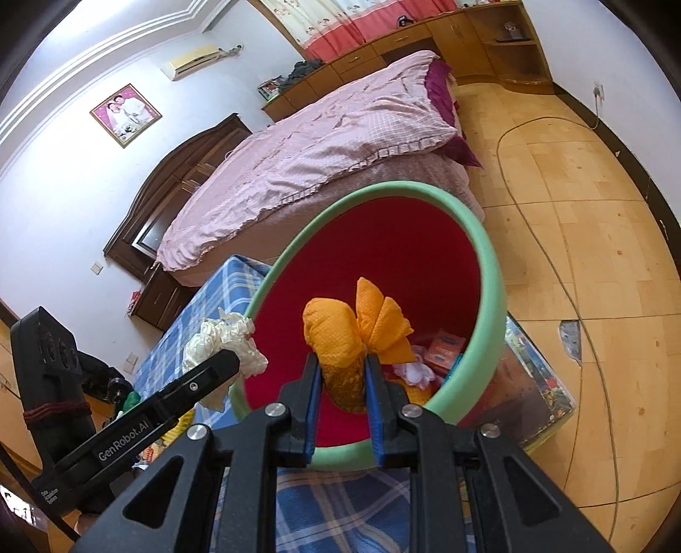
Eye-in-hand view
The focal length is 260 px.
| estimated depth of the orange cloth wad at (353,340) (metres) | 0.11 |
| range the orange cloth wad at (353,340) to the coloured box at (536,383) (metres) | 0.31 |
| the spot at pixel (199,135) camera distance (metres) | 2.02 |
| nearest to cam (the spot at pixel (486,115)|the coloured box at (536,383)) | coloured box at (536,383) |
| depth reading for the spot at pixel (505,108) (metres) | 1.16 |
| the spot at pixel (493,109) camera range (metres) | 1.22 |
